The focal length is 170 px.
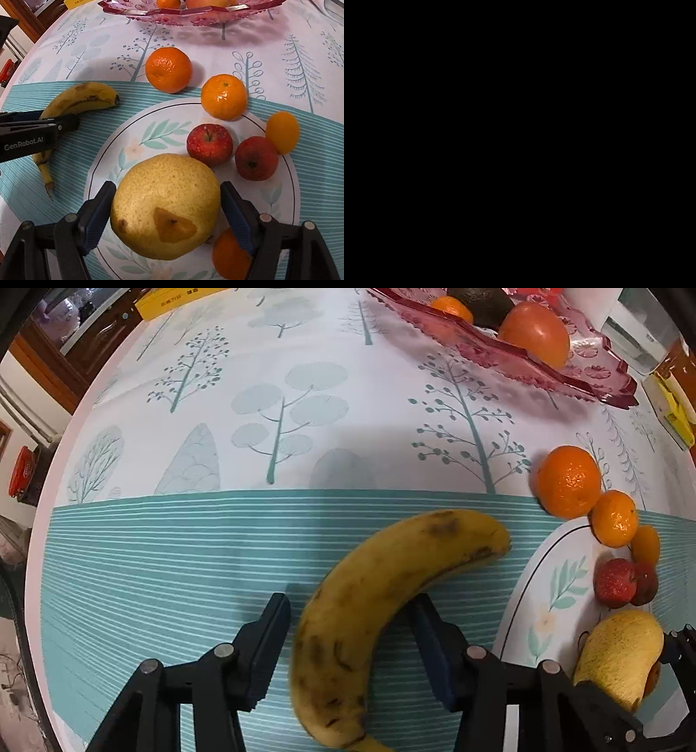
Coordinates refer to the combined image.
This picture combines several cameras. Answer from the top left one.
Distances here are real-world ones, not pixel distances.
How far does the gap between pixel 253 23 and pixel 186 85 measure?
0.176m

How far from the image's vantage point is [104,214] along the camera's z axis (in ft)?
0.279

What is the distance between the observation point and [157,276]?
0.365 feet

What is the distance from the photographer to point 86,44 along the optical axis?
24.1 cm

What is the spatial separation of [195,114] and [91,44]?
0.231 meters

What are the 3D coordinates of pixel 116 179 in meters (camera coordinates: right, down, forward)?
(-0.051, 0.037, 0.148)

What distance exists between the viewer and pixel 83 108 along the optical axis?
0.168m

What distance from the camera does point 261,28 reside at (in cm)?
18.6

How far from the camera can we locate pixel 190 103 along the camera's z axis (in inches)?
6.33

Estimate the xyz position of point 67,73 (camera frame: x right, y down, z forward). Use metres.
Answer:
(-0.170, -0.109, 0.221)

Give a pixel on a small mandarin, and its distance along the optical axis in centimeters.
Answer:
(168, 0), 19.6 centimeters

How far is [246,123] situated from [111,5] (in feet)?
0.758

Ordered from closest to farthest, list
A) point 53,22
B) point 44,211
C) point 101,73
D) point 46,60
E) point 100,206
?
1. point 100,206
2. point 44,211
3. point 101,73
4. point 46,60
5. point 53,22

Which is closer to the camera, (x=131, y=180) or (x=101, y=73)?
(x=131, y=180)

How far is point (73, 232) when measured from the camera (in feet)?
0.204

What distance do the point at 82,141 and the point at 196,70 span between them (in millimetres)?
151

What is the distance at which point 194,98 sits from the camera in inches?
6.38

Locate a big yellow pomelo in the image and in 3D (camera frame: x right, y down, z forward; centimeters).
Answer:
[163,205], at (-0.4, 3.3, 8.0)

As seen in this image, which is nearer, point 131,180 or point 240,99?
point 131,180

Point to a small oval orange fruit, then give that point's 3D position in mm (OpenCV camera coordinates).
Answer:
(282,131), at (86, -6, 110)
